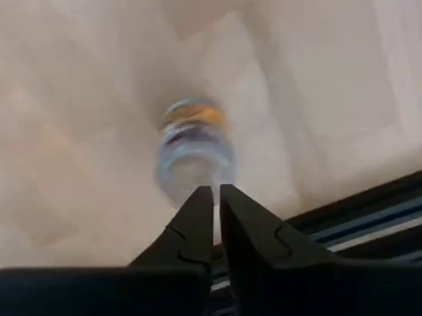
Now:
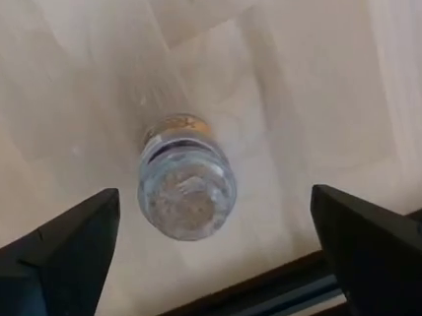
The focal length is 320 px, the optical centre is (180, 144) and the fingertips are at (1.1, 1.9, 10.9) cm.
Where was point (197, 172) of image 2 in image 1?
[200, 160]
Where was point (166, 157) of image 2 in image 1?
[176, 145]
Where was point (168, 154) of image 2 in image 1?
[178, 143]
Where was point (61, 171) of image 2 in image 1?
[99, 150]
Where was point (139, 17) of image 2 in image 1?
[148, 11]
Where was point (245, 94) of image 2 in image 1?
[249, 75]
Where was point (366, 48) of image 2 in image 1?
[368, 24]
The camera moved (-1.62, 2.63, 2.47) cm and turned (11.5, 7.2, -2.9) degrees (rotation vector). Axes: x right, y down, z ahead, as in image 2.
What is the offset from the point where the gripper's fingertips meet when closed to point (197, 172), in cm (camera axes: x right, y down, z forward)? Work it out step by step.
Match in image 1: (200, 160)
Lens distortion: small
Without the rotation = (200, 160) rotated by (-11.5, -7.2, 2.9) degrees = (157, 226)
Parallax in y = 226 - 172 = 54 px
Pixels from centre = 226 - 144 = 82 px
Depth = (focal length * move down - pixels from centre * move ahead) / parallax = (320 * 2.63 - 82 * 2.47) / 54 = (841.6 - 202.54) / 54 = 639.06 / 54 = 11.8 cm
Right of the camera = (x - centre x) * depth / focal length = (197 - 180) * 11.8 / 320 = 0.6 cm
Down from the camera = (y - centre y) * depth / focal length = (172 - 144) * 11.8 / 320 = 1.0 cm
From the fingertips = (right, down, depth) - fingertips = (0.6, 1.0, 11.8) - (1.1, 1.9, 10.9) = (-0.5, -0.9, 0.9) cm
If I closed now, would that point be between the fingertips? maybe
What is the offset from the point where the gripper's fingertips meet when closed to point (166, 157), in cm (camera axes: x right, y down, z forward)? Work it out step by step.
Match in image 1: (176, 145)
Lens distortion: small
Without the rotation = (176, 145) rotated by (-11.5, -7.2, 2.9) degrees = (133, 209)
Parallax in y = 209 - 157 = 52 px
Pixels from centre = 209 - 144 = 65 px
Depth = (focal length * move down - pixels from centre * move ahead) / parallax = (320 * 2.63 - 65 * 2.47) / 52 = (841.6 - 160.55) / 52 = 681.05 / 52 = 13.1 cm
Right of the camera = (x - centre x) * depth / focal length = (166 - 180) * 13.1 / 320 = -0.6 cm
Down from the camera = (y - centre y) * depth / focal length = (157 - 144) * 13.1 / 320 = 0.5 cm
From the fingertips = (right, down, depth) - fingertips = (-0.6, 0.5, 13.1) - (1.1, 1.9, 10.9) = (-1.7, -1.4, 2.2) cm
If I closed now, would that point be between the fingertips? no
